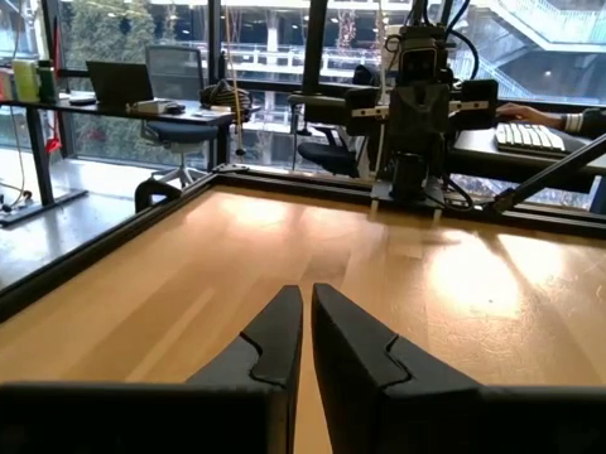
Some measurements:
If I'm looking through this camera, how far away is the surface at (539, 265) (centimeters)?
The depth is 58.0 cm.
What's the camera's distance to the surface at (229, 249) (centimeters)?
Maybe 54.6 cm.
Say how far the surface at (229, 249) is from the surface at (230, 23). I need it in centimeters.
325.5 cm
Which is the closer of the two, the surface at (230, 23) or the surface at (455, 328)?
That would be the surface at (455, 328).
From the camera's point of view, is the surface at (604, 220) or the surface at (524, 47) farther away?
Probably the surface at (524, 47).
Tell me the distance from the viewpoint to the surface at (359, 54). I need it in centimeters.
Its depth is about 300.5 cm.
Calculate the distance from the surface at (524, 47) to the surface at (539, 265). I need it in centimeters.
Approximately 319.2 cm.
